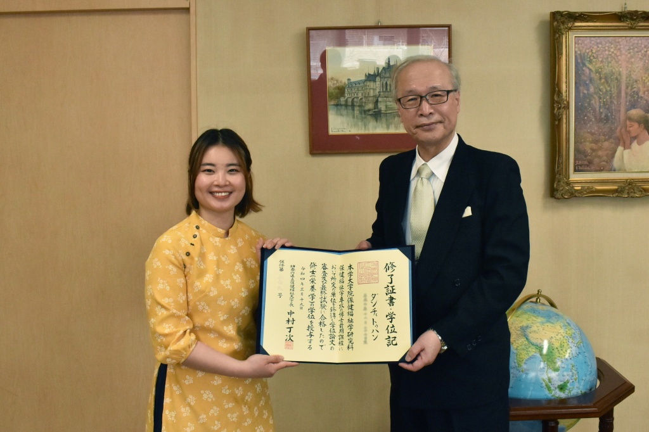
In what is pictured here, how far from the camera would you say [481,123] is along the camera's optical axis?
2.60m

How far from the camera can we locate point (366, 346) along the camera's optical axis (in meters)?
1.59

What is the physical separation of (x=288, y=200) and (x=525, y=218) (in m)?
1.31

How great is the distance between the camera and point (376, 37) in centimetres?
254

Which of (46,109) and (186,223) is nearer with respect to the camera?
(186,223)

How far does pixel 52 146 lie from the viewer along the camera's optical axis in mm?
2686

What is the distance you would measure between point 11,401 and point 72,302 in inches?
24.5

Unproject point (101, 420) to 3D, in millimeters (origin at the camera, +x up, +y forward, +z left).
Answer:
(-1086, 2736, 1183)

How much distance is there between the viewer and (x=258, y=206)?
1.89m

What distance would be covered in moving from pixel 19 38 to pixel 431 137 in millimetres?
2247

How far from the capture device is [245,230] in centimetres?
179

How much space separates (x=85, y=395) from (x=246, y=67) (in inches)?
75.1

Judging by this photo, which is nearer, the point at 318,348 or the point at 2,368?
the point at 318,348

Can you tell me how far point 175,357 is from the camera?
1524mm

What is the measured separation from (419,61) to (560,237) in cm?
145

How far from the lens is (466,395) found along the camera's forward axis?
5.27 ft

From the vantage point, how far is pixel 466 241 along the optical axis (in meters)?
1.61

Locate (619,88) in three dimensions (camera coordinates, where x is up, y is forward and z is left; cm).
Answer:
(63, 255, -146)

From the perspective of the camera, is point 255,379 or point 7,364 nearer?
point 255,379

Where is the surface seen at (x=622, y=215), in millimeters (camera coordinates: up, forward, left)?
(5, 2637, -1521)

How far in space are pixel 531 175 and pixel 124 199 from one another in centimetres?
209
